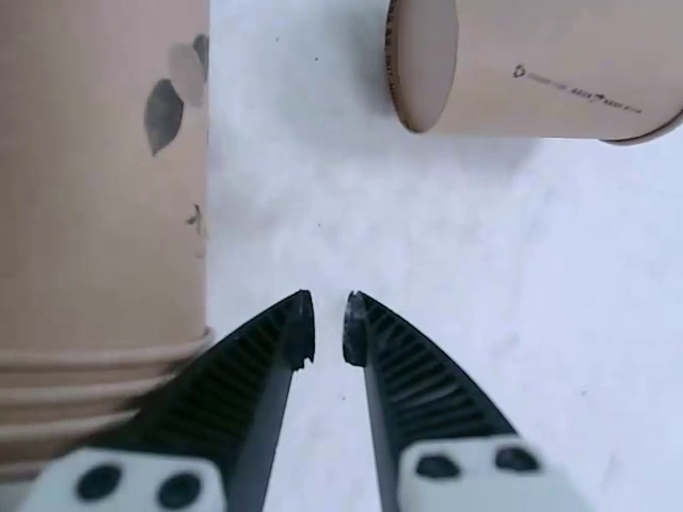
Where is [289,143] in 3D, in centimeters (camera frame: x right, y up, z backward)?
(-2.5, 4.5, -19.0)

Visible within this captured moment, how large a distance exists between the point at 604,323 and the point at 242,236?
188 mm

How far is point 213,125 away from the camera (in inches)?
7.12

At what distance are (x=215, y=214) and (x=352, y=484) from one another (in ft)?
0.42

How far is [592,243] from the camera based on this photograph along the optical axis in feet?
0.81

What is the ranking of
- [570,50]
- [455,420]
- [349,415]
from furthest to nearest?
[349,415] > [570,50] > [455,420]

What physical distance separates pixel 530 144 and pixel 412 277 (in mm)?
90

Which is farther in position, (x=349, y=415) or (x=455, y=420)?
(x=349, y=415)

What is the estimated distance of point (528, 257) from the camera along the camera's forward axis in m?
0.23

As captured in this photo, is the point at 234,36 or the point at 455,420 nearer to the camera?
the point at 455,420

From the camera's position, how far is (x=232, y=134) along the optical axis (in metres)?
0.18

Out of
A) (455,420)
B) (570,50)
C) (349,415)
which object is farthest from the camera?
(349,415)

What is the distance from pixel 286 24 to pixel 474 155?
0.322ft

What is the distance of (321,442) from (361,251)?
8.2cm

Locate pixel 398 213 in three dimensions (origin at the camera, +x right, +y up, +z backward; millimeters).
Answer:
(20, 18, -207)

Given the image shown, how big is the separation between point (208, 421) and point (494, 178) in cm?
17.6

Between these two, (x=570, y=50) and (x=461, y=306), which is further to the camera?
(x=461, y=306)

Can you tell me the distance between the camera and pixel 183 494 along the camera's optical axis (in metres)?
0.07

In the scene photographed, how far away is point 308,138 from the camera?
0.631ft

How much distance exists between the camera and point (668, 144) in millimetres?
268

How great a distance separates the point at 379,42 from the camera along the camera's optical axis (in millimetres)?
205

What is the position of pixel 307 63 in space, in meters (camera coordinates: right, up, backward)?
(-0.018, 0.077, -0.192)

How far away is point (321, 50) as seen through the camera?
194mm
